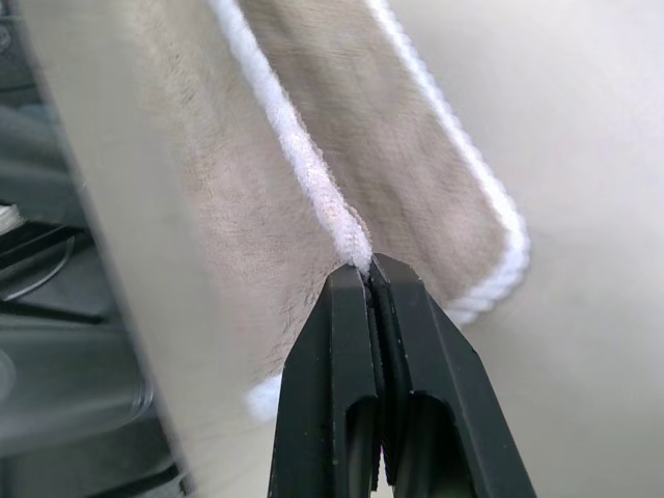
viewer distance to pixel column 215, row 192:
17.4 centimetres.
depth order pixel column 145, row 74 vs pixel column 212, row 369 - farther:
Pixel column 145, row 74.
range to pixel column 394, row 226:
13.8 centimetres.
pixel column 216, row 403 observed depth:
15.7 centimetres.
measured depth of pixel column 174, row 342:
16.4 centimetres.
distance from camera to pixel column 228, row 472:
15.1 centimetres.
